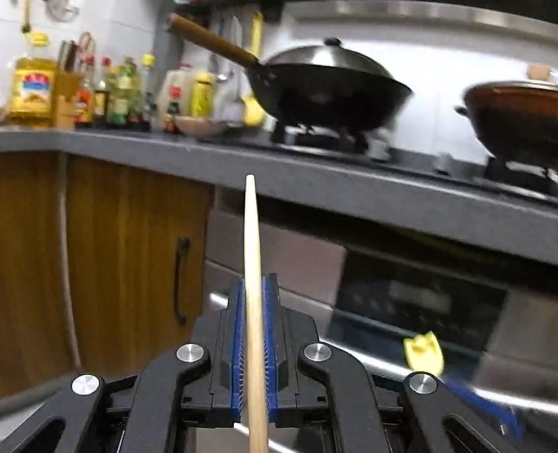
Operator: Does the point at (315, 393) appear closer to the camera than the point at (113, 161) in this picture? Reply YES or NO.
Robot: YES.
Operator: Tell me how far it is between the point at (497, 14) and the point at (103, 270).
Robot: 43.1 inches.
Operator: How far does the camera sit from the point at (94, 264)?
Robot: 25.8 inches.
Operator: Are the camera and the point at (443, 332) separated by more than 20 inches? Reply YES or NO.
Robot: NO.
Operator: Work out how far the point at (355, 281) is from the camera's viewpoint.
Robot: 14.8 inches.
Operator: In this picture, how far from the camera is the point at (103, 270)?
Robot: 25.0 inches.
